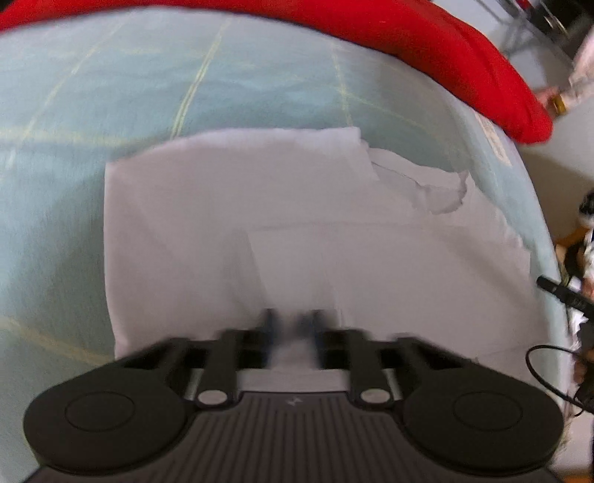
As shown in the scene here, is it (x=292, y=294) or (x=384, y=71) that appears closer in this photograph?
(x=292, y=294)

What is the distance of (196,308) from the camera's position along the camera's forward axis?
5.60 inches

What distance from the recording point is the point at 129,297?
130 mm

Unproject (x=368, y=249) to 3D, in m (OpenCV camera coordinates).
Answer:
(0.054, -0.001, 0.198)

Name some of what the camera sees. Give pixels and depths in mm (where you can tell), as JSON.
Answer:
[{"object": "black cable", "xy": [540, 379]}, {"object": "pale blue bed cover", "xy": [149, 93], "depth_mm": 197}, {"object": "white garment", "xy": [297, 208], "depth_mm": 189}]

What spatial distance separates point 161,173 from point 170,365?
13.8 cm

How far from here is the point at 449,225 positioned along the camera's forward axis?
24.3 centimetres

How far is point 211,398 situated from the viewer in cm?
6.0

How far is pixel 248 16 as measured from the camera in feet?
0.998

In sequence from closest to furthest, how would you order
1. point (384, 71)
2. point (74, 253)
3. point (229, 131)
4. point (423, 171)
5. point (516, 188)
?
point (74, 253) < point (229, 131) < point (423, 171) < point (384, 71) < point (516, 188)

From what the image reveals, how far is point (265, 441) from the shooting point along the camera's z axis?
4.8 centimetres

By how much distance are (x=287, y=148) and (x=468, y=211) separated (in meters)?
0.212

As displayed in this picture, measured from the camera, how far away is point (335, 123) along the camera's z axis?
0.837 feet

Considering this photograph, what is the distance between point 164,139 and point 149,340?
14.7cm

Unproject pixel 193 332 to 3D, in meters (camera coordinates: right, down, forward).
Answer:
(-0.053, 0.044, 0.137)

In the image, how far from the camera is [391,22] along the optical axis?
323 mm

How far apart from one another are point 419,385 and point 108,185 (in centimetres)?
19.9

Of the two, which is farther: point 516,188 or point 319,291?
point 516,188
